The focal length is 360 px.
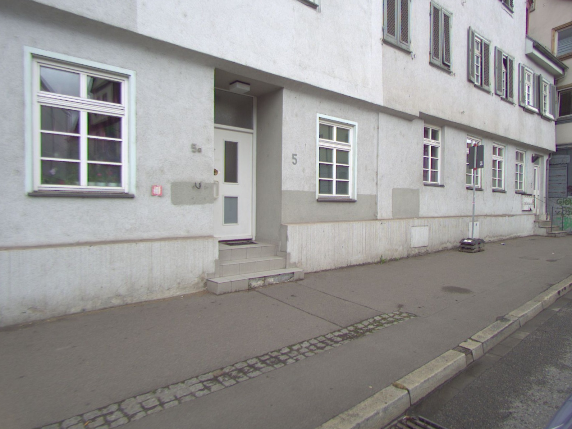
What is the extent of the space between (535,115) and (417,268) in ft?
35.7

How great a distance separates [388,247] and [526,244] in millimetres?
6117

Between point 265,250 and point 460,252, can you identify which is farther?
point 460,252

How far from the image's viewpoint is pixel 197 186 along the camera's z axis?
18.5ft

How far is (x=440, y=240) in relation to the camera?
9.81 meters

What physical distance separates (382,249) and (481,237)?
379cm

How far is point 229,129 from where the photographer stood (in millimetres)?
6995

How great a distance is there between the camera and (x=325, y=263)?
708cm

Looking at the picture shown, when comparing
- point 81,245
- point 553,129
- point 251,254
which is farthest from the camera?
point 553,129

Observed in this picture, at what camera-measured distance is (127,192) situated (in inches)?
199

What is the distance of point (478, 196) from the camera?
11.4 metres

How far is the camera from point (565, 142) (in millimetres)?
15476

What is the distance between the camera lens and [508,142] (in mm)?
12777

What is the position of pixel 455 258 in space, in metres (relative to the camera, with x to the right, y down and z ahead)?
(4.14, 1.03, 8.53)

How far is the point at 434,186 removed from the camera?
974 centimetres

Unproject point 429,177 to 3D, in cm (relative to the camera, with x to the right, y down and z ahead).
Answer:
(405, -100, 986)

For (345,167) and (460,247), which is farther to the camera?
(460,247)

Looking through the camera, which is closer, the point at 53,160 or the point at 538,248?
the point at 53,160

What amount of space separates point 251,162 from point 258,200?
2.45 feet

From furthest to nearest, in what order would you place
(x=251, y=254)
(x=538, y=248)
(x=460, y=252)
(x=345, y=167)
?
1. (x=538, y=248)
2. (x=460, y=252)
3. (x=345, y=167)
4. (x=251, y=254)

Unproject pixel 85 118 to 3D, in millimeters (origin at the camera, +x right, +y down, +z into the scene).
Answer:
(-2628, -1221, 4803)

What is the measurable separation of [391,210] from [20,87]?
23.6 feet

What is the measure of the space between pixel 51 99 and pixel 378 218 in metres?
6.37
